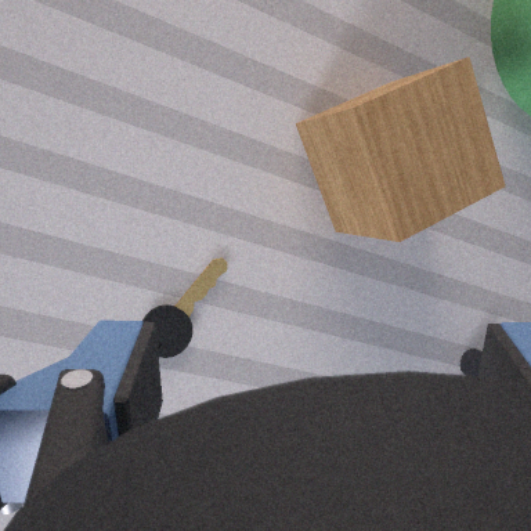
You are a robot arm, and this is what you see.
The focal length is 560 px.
**Compute the lateral displacement of the cube near (404,154) from the center of the fingertips.**
Right: 39mm.

**Distance the end effector must still advance to come level with the spot at (336,274)?**
141mm.

**What's the lateral misalignment of the bolt near (470,362) relative to the jaws?**
Right: 93mm.

**Should you shift left or right to be lined up with the key near (179,314)?**
Left.

**Is the spot at (179,140) less than 80mm from where the fingers end? Reply YES or NO.**
NO.

**Quick one: in the hand's frame, is the cube near (404,154) up or down from the tool line, and how far?**
Up: 15mm.

**Is my end effector aligned on the spot at (336,274) inside 20mm? Reply YES or NO.**
NO.

